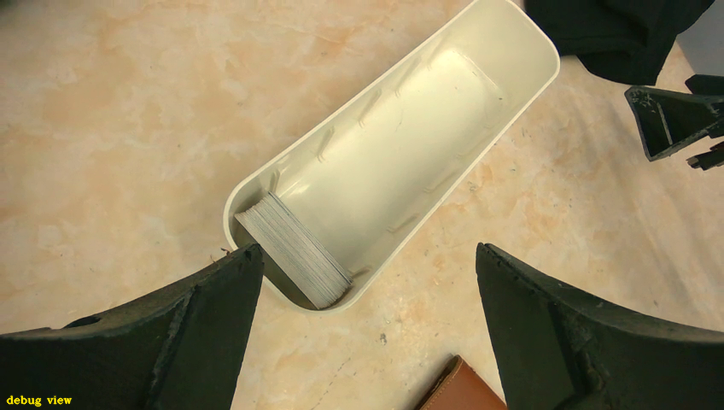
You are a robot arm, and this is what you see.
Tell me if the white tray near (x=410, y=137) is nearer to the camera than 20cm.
No

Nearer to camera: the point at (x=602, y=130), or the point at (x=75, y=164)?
Going with the point at (x=75, y=164).

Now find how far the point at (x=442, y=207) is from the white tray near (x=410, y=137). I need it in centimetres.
Around 7.7cm.

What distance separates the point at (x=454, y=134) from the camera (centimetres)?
Approximately 38.2cm.

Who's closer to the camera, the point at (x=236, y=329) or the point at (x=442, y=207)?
The point at (x=236, y=329), I think.

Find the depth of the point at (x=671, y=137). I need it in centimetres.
Close to 33.6cm.

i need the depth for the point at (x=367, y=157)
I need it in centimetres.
It's 34.4cm away.

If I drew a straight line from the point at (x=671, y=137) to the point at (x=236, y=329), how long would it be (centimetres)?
My estimate is 40.2cm.

